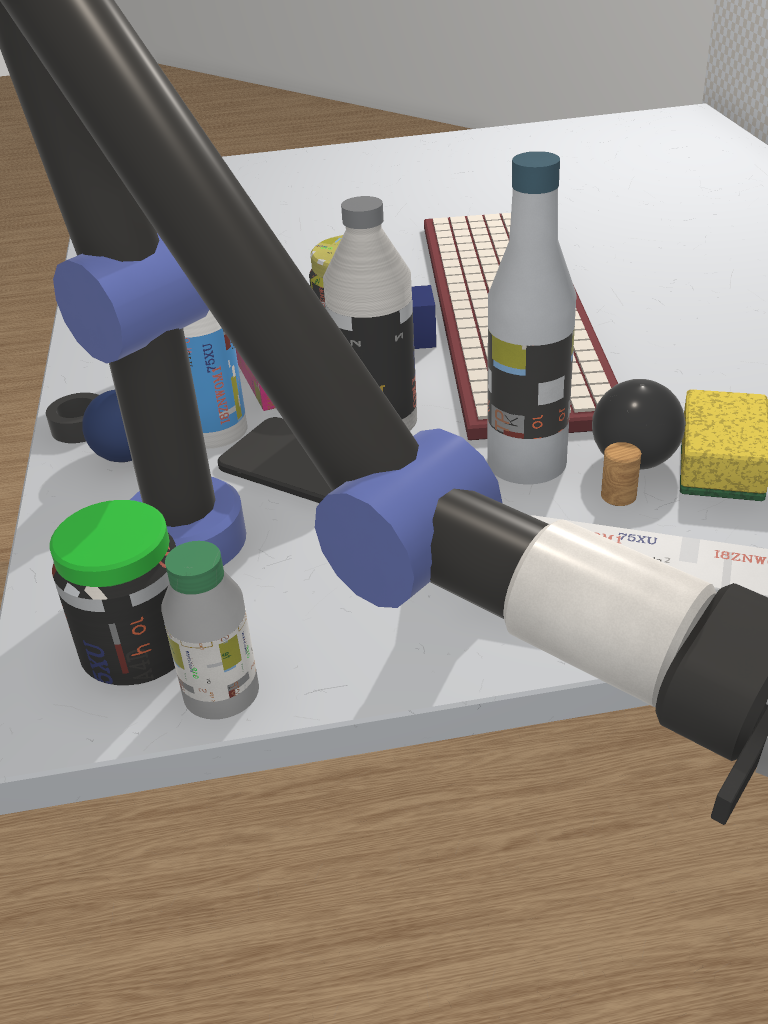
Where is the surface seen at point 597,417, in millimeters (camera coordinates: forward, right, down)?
(767, 155, -69)

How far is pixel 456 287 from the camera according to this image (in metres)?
1.017

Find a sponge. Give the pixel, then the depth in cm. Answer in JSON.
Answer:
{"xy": [725, 445], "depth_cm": 74.3}

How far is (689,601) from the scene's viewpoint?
431 mm

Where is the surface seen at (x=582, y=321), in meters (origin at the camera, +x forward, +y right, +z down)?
(0.953, 0.179, -0.172)

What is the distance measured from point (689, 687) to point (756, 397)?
436mm

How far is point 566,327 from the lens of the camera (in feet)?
2.341

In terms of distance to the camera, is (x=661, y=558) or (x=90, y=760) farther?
(x=661, y=558)

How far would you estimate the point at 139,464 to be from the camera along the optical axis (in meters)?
0.682

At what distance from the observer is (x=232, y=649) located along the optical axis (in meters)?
0.587

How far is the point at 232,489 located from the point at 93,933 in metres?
0.795

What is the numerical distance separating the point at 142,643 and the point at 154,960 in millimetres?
789

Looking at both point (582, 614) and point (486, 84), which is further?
point (486, 84)

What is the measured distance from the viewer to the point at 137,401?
64.8 cm

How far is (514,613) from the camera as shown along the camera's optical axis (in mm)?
462

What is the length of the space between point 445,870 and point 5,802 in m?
0.833

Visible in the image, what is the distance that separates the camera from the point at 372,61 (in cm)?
383.5

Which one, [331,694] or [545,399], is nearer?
[331,694]
